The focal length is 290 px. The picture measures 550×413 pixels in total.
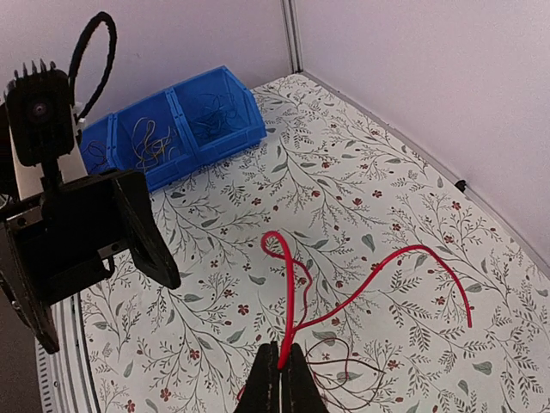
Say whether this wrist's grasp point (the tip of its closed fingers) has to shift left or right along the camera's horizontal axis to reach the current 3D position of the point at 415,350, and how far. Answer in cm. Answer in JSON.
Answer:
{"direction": "right", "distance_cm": 17.8}

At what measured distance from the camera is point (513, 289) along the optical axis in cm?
33.0

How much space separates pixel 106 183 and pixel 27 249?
67 mm

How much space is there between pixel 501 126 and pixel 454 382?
0.379 m

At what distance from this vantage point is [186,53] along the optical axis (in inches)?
27.38

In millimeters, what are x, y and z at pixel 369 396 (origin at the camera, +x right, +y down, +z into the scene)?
(114, 233, 293)

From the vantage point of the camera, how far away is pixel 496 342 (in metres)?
0.292

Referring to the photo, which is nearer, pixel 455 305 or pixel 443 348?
pixel 443 348

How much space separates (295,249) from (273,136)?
288 millimetres

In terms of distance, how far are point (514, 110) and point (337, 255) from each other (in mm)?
357

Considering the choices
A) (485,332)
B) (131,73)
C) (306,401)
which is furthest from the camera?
(131,73)

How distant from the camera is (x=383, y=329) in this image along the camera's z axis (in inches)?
13.54

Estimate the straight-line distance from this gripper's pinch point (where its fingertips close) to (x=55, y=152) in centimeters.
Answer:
15.2

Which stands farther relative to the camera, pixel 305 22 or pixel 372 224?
pixel 305 22

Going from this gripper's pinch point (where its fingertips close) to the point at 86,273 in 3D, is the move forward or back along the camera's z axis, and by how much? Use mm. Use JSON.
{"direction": "forward", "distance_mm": 68}

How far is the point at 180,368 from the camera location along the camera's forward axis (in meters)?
0.347

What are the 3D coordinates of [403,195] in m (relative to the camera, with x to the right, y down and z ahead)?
(0.221, -0.015, 0.477)

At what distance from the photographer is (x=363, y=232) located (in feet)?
1.457

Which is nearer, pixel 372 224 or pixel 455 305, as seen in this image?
pixel 455 305

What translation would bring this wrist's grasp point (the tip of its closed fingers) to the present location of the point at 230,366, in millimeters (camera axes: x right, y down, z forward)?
(-61, 161, 250)

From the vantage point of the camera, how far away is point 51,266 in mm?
146

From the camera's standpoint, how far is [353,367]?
0.320 m

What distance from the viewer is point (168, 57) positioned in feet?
2.229

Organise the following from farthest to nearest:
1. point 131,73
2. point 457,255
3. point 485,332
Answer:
point 131,73
point 457,255
point 485,332

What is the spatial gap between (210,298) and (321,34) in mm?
675

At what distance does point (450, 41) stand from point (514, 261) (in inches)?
14.51

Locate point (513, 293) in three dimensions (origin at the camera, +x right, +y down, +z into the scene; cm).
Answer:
(35.7, 13.4, 32.6)
